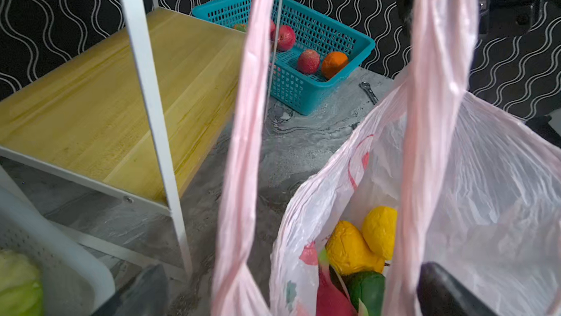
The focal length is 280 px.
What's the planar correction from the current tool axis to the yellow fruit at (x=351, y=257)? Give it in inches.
Shift 2.6 in right and 6.6 in down.
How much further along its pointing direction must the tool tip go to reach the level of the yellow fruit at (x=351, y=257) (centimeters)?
I'd say 14.4 cm.
